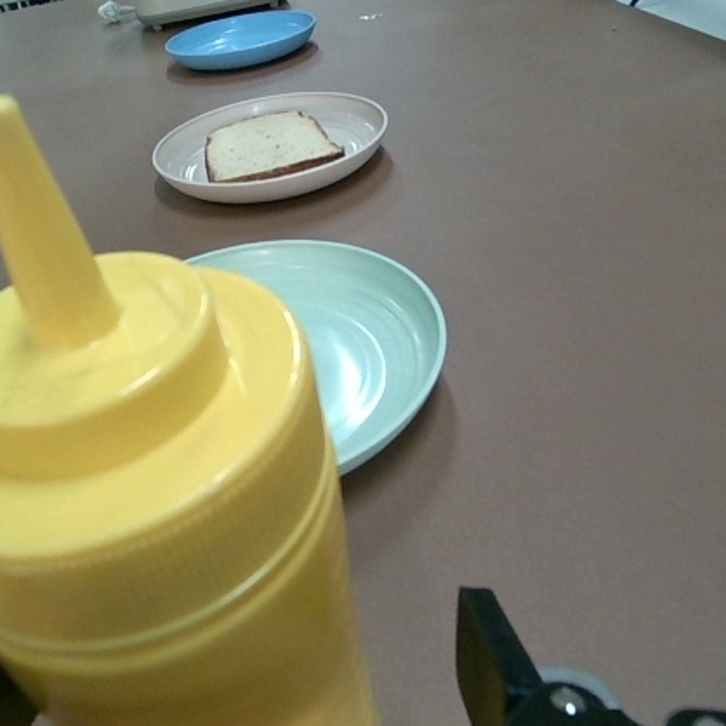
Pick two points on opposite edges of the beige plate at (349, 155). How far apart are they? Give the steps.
True span ≈ 19.2 cm
Edge pixels: (154, 169), (387, 127)
Span in the image = √((387 - 154)² + (169 - 127)²) = 237 px
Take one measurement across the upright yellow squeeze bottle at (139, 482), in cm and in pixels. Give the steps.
True span ≈ 6.4 cm
Edge pixels: (3, 665), (277, 298)
Span in the image = √((277 - 3)² + (665 - 298)²) = 458 px
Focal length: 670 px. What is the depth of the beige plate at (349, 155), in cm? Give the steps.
Depth = focal length · true span / span in the image = 670 · 19.2 / 237 = 54.3 cm
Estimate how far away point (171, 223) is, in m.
0.51
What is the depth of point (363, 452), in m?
0.27
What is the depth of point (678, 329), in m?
0.33
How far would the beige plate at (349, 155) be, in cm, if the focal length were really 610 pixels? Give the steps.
Depth = focal length · true span / span in the image = 610 · 19.2 / 237 = 49.4 cm
